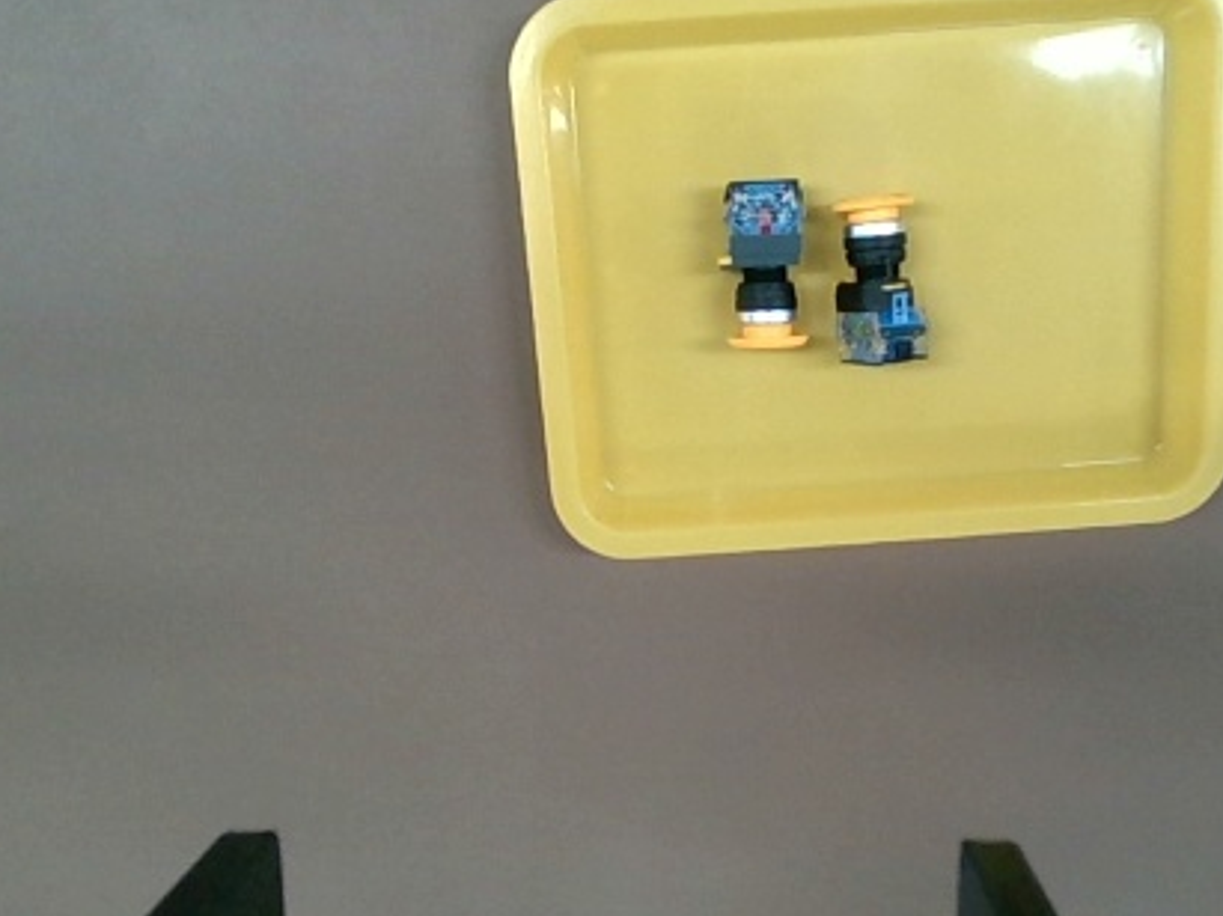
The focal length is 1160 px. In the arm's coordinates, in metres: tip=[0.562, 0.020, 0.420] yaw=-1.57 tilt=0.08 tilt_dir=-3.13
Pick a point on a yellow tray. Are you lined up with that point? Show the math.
Yellow tray: at (879, 510)
Spot straight below the gripper: (675, 400)
Offset right in the picture ≈ 0.100 m
Offset up in the picture ≈ -0.053 m
Picture right, in the arm's axes = (cos(yaw), sin(yaw)) = (cos(-1.57), sin(-1.57)) = (0.001, -1.000)
Picture up, in the arm's axes = (-sin(yaw), cos(yaw)) = (1.000, 0.001)
Move = offset right × picture right + offset up × picture up = 0.100 × (0.001, -1.000) + (-0.053) × (1.000, 0.001) = (-0.053, -0.100) m
Goal = tip + move = (0.562, 0.020) + (-0.053, -0.100) = (0.509, -0.080) m
Length of the move = √((-0.053)² + (-0.100)²) = 0.113 m
Lined up (within 0.02 m)? 0.113 ≥ 0.02, so no
